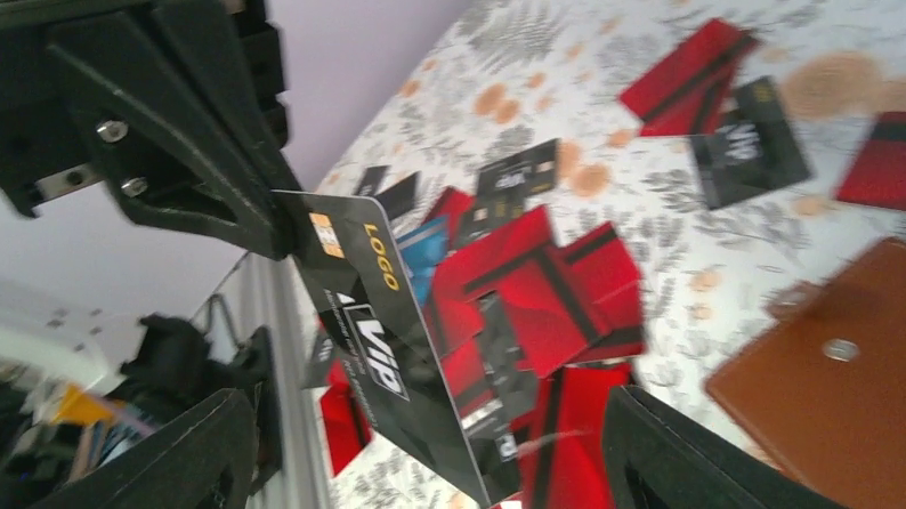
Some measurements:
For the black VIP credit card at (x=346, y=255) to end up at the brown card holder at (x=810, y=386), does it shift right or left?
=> right
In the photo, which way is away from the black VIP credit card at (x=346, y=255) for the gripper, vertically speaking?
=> down
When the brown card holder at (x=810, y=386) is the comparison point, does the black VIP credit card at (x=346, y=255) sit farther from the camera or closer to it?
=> closer
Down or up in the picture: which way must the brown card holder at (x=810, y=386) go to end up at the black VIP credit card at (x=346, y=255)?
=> up
